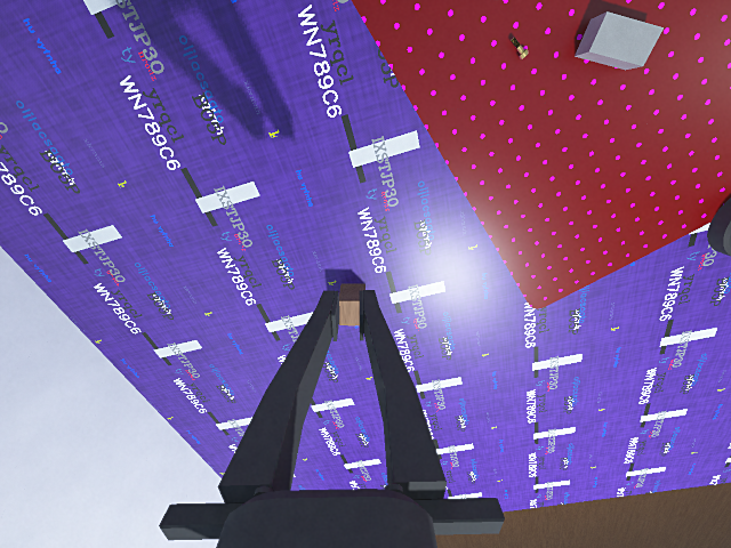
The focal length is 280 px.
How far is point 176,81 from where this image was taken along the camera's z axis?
26.8 cm

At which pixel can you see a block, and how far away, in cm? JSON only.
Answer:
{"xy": [350, 304], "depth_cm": 33.5}

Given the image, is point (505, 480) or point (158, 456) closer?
point (158, 456)

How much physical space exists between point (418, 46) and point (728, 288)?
49.6 centimetres

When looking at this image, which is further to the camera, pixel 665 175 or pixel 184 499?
pixel 184 499

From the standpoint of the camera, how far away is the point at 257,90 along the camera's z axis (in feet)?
0.889

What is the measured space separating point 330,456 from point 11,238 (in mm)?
572

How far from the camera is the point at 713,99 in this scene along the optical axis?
0.897 feet

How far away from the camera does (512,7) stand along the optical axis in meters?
0.242

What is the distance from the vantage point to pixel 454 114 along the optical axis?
28.0 cm

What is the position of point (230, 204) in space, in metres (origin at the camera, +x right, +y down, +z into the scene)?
(-0.153, -0.078, 0.322)

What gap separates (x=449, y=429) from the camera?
51.1cm

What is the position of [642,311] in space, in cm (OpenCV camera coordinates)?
(37.9, 5.1, 38.9)

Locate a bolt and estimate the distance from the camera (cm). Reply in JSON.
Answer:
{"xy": [520, 48], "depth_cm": 25.1}

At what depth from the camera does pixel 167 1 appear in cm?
24.1

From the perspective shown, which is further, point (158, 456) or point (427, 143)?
point (158, 456)

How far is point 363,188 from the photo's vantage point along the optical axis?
1.028 ft

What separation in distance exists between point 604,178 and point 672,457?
24.23 inches

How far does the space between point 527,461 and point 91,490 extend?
2.318ft
